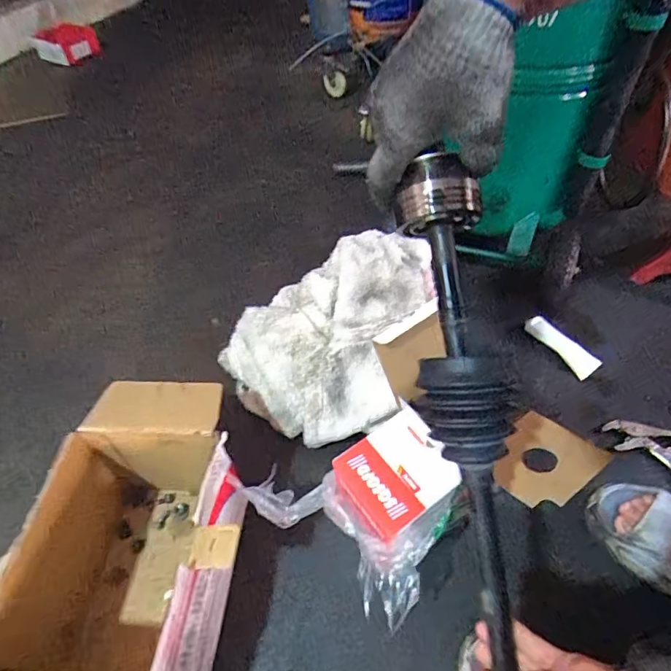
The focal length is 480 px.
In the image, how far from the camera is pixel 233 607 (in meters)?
0.663

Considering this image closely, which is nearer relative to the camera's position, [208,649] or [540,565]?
[208,649]

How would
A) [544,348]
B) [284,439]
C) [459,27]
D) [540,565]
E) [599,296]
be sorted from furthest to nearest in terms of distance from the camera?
[599,296], [544,348], [284,439], [540,565], [459,27]

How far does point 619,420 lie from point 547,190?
1.410 ft

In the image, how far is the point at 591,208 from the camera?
3.079 feet

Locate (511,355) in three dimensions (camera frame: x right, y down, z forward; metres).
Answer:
(0.338, 0.039, 0.916)

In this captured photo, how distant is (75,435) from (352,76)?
1369mm

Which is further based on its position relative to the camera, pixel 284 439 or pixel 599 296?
pixel 599 296

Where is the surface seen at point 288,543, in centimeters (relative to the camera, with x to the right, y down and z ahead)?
(-7.0, 31.0, 71.1)

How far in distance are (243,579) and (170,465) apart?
19.8 centimetres

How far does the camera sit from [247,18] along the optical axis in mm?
1772

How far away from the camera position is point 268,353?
0.777 metres

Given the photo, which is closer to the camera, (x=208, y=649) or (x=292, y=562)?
(x=208, y=649)

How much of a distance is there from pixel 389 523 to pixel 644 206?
2.808 feet

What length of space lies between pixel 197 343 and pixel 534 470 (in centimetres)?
79.8

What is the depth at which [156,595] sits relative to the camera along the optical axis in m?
0.671

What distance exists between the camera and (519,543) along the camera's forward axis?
69.2 cm

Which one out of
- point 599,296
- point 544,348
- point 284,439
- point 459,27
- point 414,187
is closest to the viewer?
point 459,27

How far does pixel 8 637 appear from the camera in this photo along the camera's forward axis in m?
0.531

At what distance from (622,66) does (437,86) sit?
1.952 feet

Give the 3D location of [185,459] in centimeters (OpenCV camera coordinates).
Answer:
(-22.1, 18.3, 70.2)

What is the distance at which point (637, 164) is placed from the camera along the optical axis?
35.22 inches

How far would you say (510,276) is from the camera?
38.89 inches
